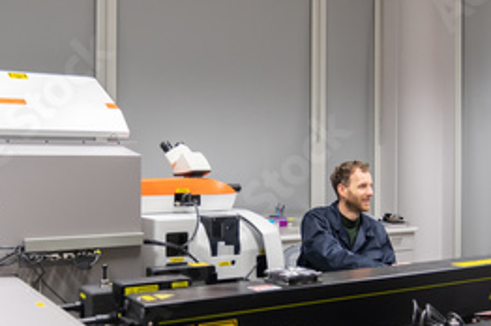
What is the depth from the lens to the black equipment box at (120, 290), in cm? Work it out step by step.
Edge pixels: (79, 299), (191, 284)
Physical size across the view ≈ 26.3 cm
Size in the image = √((191 - 79)² + (299 - 284)²) = 113 px
Focal length ≈ 640 px
Distance = focal length × physical size / size in the image = 640 × 26.3 / 113 = 149.0 cm
